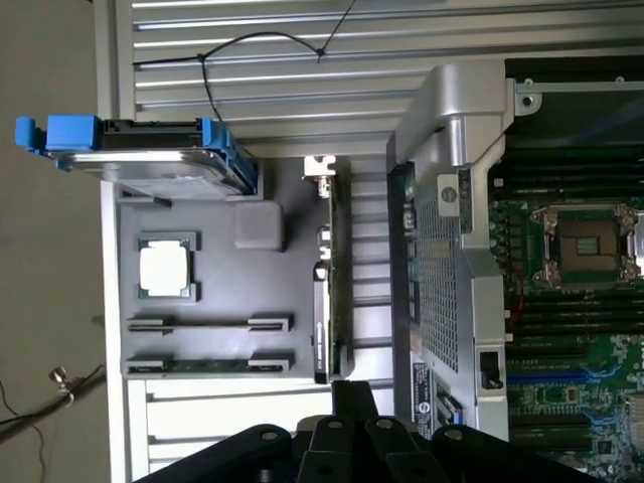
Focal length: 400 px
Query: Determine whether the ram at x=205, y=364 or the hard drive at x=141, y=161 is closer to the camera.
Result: The hard drive sits closer.
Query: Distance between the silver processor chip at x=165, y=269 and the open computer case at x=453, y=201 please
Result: approx 26 cm
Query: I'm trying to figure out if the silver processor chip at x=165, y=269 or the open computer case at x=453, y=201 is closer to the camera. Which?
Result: It looks like the open computer case is nearer.
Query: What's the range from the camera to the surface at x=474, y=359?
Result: Its depth is about 21 cm.
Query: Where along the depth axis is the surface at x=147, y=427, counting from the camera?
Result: Somewhere near 37 cm.
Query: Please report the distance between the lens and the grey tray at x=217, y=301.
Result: The camera is 37 cm from the grey tray at x=217, y=301.
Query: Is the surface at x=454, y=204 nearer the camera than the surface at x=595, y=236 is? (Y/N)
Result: Y
